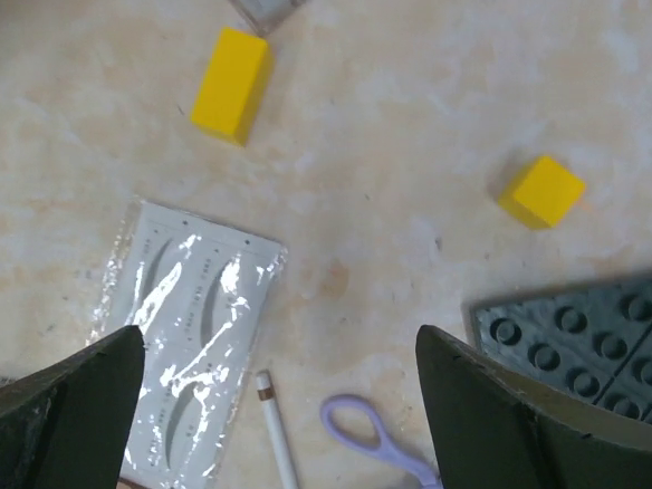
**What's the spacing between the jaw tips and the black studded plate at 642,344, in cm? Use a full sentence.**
From the end effector fingertips to the black studded plate at 642,344 it is 19.8cm.

